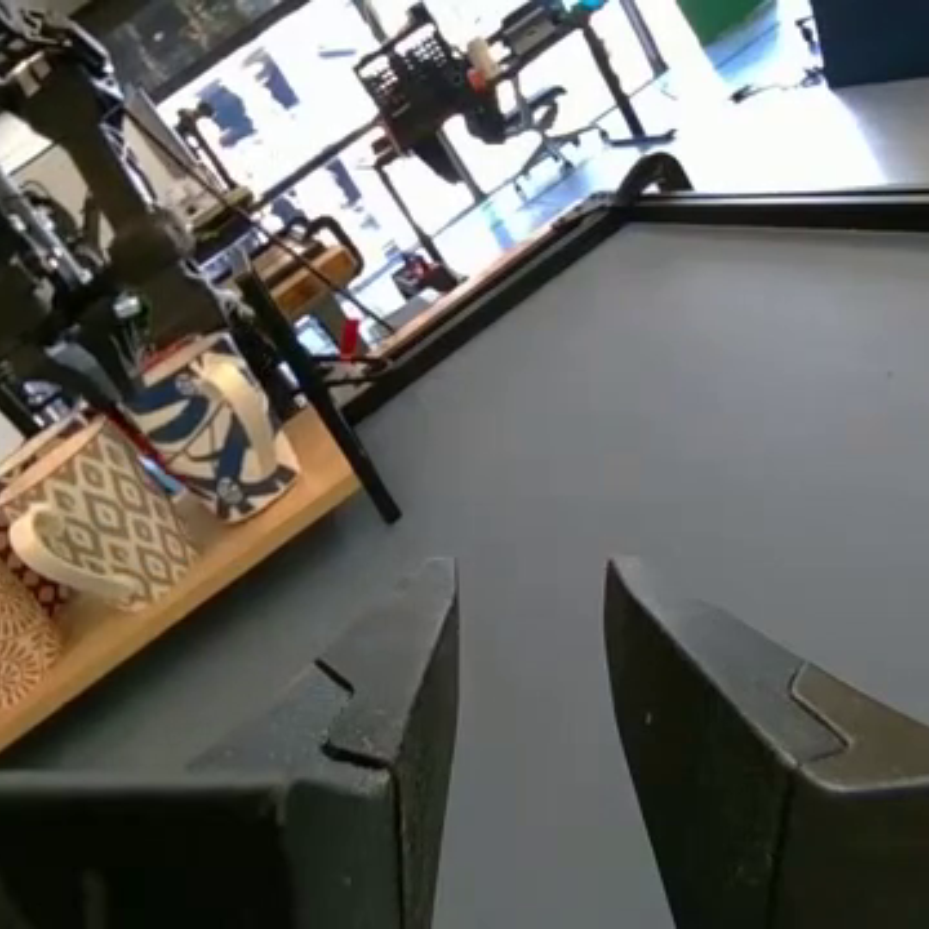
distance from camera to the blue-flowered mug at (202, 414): 51.7 centimetres.
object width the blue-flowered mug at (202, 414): 7.3 centimetres.
